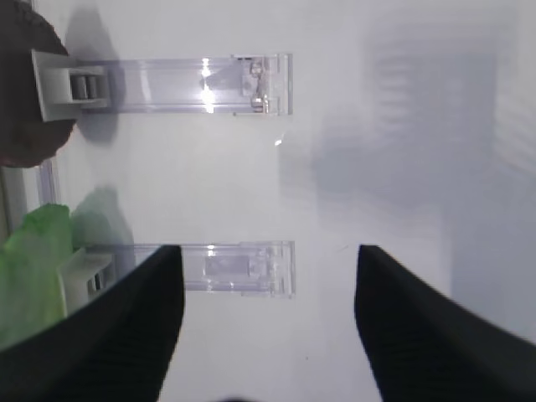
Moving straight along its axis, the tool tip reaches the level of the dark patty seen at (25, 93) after 11.6 cm.
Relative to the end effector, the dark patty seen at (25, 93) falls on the left.
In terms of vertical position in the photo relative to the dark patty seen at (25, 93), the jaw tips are further down.
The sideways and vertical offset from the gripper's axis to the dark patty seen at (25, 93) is 12.8 cm to the left and 3.5 cm up.
